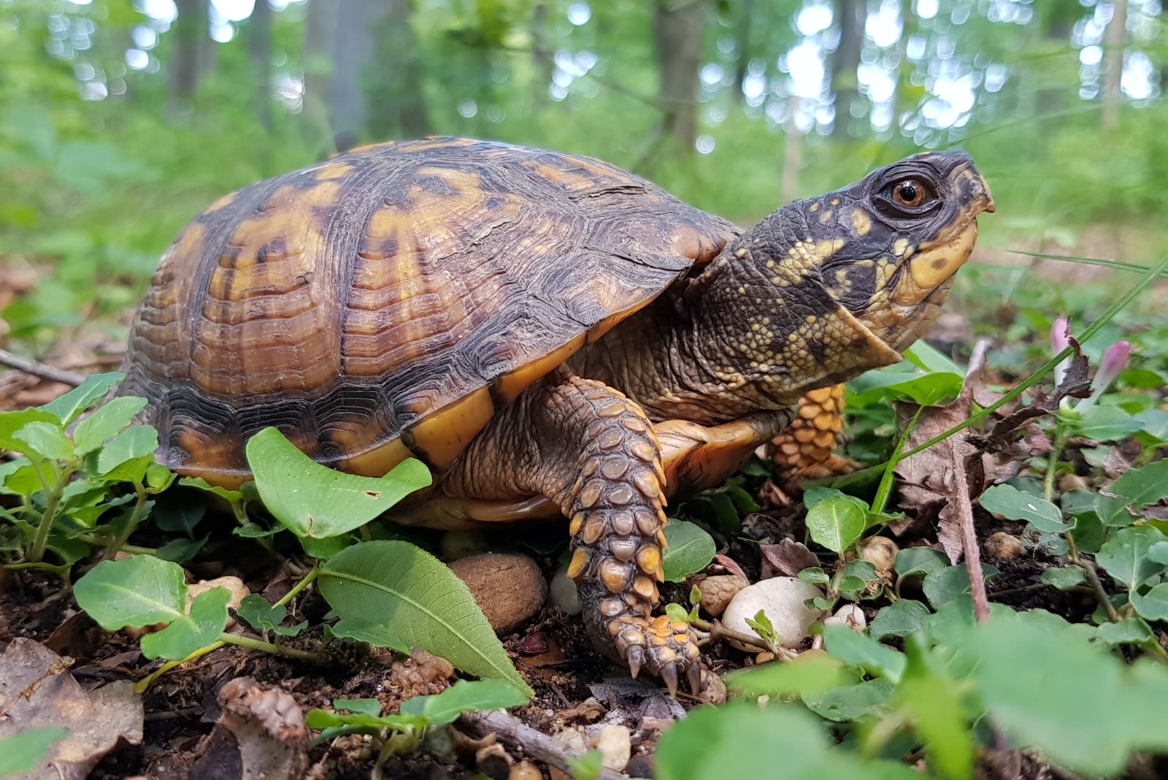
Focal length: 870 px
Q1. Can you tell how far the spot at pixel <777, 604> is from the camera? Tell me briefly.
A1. 16.2 centimeters.

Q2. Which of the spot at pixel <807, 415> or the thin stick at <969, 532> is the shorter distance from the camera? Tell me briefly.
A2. Should be the thin stick at <969, 532>.

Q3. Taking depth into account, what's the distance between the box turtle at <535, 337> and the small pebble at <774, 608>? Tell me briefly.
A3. 7.3 centimeters or so.

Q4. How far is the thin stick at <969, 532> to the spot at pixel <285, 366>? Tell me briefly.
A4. My estimate is 14.6 centimeters.

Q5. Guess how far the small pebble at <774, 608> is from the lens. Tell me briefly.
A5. I'd say 16.1 centimeters.

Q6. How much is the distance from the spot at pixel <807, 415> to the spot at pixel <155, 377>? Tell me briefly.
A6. Roughly 16.5 centimeters in a straight line.

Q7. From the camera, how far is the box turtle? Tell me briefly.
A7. The camera is 18.5 centimeters from the box turtle.

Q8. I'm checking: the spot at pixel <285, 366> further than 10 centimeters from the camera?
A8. yes

